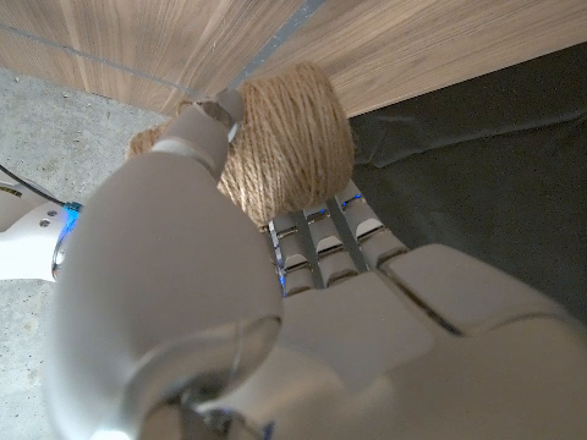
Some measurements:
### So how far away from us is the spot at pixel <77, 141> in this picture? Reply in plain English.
Seen from the camera, the spot at pixel <77, 141> lies at a depth of 63.7 cm.

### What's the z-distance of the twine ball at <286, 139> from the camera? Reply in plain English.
The twine ball at <286, 139> has a depth from the camera of 12.0 cm.

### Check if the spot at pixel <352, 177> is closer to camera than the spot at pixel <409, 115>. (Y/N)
N

